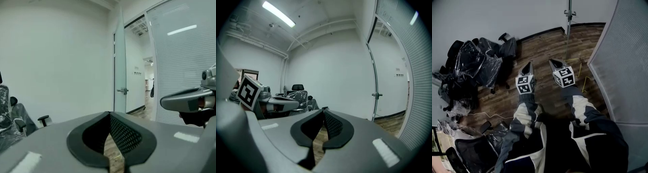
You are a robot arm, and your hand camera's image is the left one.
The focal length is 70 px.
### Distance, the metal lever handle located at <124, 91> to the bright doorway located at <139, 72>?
1.867 m

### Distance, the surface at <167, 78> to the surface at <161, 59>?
0.253 m

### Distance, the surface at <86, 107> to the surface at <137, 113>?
1.722 m

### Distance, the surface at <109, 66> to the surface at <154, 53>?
0.983 m

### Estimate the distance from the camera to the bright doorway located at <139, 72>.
2.297 m

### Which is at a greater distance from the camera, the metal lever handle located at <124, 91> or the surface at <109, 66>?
The surface at <109, 66>

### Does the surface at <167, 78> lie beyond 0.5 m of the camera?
Yep

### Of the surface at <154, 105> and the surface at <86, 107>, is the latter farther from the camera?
Yep

